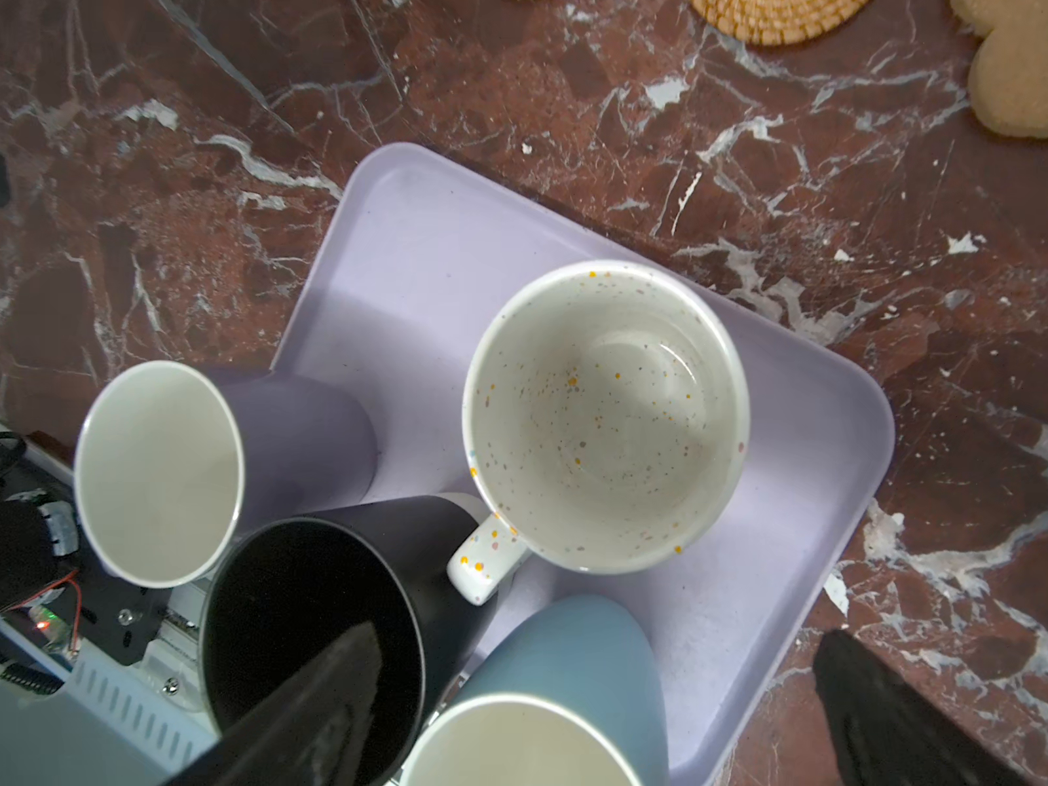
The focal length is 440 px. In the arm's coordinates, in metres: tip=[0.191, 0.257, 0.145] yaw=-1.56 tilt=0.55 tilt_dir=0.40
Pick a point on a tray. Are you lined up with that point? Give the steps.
Tray: at (433, 243)
Going straight down, the gripper lands at: (615, 577)
Error right in the image ≈ -0.118 m
Error up in the image ≈ 0.137 m
Image right, in the arm's axes = (cos(yaw), sin(yaw)) = (cos(-1.56), sin(-1.56)) = (0.011, -1.000)
Image up, in the arm's axes = (-sin(yaw), cos(yaw)) = (1.000, 0.011)
Move = error right × image right + error up × image up = -0.118 × (0.011, -1.000) + 0.137 × (1.000, 0.011) = (0.136, 0.120) m
Goal = tip + move = (0.191, 0.257) + (0.136, 0.120) = (0.327, 0.377) m
Distance to move = √(0.136² + 0.120²) = 0.181 m
Lined up (within 0.02 m)? 0.181 ≥ 0.02, so no
